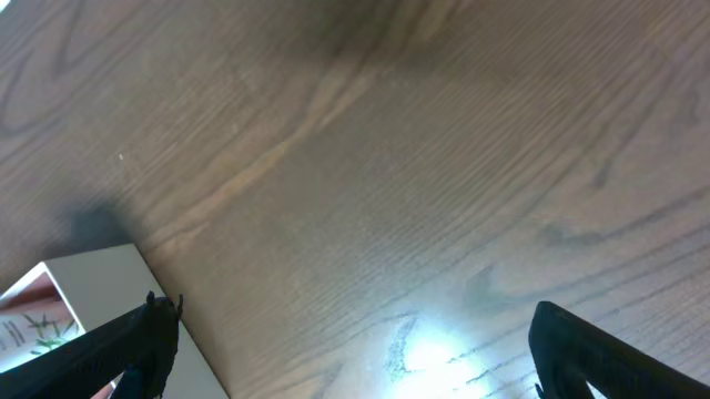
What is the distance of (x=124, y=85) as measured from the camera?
1.208ft

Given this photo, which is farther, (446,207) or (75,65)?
(75,65)

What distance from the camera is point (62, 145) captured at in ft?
1.278

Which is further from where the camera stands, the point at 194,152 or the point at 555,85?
the point at 194,152

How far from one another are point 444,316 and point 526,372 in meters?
0.078

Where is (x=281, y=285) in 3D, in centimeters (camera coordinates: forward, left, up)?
(33.7, 6.6, -8.2)

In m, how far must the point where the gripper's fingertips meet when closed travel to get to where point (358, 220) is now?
0.223

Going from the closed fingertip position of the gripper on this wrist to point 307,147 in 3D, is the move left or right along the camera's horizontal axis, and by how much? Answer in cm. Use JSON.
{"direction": "left", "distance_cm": 3.9}

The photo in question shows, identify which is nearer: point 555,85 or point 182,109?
point 555,85

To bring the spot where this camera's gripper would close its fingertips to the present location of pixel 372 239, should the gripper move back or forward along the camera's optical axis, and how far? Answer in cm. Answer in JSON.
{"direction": "forward", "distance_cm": 22.1}

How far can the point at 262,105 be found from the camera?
33.4 cm

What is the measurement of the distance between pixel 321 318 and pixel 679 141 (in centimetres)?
31.5

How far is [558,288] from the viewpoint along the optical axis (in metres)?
0.283

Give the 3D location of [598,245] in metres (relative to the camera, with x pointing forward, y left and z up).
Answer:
(0.275, -0.190, -0.037)

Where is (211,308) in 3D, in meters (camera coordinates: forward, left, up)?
(0.355, 0.139, -0.110)

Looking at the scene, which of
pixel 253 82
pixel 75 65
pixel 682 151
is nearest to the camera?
pixel 682 151

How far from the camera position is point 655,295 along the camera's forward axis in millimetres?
268

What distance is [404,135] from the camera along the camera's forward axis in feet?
1.003

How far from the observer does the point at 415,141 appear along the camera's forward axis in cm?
30.4

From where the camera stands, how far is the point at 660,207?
26.5 cm

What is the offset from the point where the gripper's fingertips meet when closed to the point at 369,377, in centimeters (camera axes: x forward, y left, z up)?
(22.6, -1.7, -12.6)

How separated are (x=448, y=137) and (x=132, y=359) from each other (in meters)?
0.268

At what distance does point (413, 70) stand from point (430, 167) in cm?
8.3

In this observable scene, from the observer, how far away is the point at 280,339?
1.114 ft

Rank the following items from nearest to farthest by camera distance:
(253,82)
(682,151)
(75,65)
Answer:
(682,151), (253,82), (75,65)

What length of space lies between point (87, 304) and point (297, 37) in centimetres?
28.9

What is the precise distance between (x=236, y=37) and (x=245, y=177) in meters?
0.133
